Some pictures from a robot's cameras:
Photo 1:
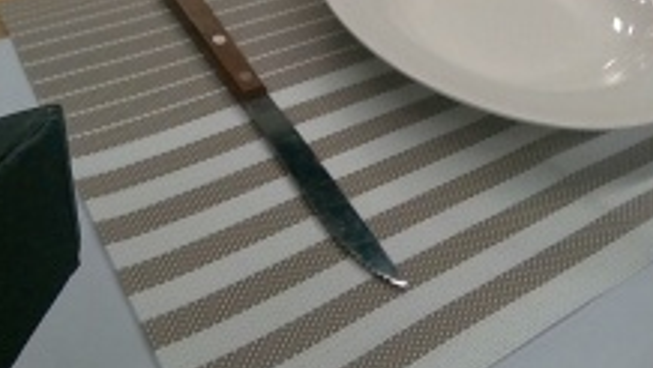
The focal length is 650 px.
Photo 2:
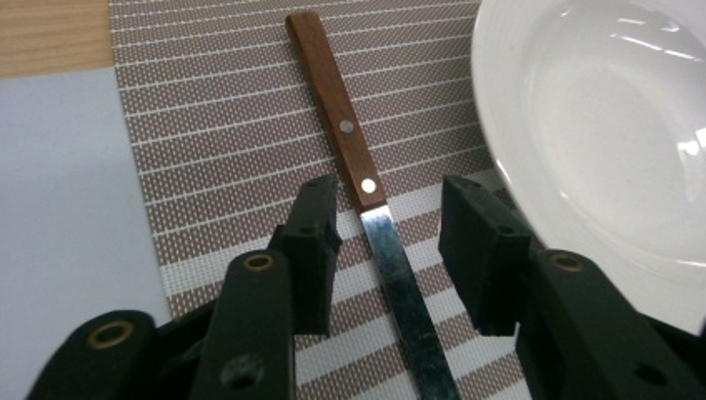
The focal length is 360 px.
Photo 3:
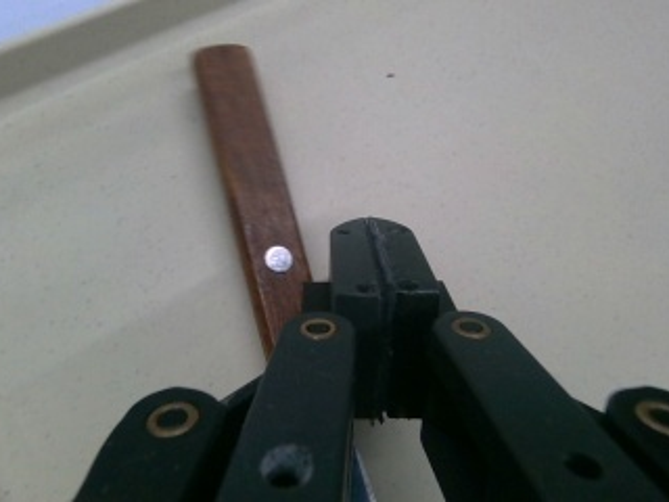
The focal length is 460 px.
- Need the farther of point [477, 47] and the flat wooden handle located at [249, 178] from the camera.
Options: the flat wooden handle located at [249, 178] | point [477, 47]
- point [477, 47]
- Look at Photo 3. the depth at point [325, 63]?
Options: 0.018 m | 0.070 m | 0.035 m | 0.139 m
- 0.139 m
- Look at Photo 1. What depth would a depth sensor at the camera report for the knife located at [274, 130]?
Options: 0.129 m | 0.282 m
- 0.282 m
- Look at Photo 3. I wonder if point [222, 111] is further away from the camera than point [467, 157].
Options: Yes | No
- No
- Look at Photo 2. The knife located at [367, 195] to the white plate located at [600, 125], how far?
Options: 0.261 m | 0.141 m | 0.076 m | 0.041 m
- 0.141 m
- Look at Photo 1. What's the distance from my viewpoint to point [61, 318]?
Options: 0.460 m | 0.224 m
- 0.224 m
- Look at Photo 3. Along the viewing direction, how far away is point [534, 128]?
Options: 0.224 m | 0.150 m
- 0.150 m
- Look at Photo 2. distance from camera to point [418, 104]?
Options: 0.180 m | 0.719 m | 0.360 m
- 0.180 m
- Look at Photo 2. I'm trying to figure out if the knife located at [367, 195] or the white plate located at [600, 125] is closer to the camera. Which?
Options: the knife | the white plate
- the knife
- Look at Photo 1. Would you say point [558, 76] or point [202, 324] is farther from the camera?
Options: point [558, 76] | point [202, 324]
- point [558, 76]
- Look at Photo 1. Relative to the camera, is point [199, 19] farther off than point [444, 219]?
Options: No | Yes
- Yes
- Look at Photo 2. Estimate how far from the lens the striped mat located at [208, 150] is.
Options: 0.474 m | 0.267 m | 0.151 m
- 0.151 m
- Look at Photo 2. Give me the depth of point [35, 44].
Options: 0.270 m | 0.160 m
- 0.160 m
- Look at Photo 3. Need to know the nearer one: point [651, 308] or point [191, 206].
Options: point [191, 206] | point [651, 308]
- point [191, 206]
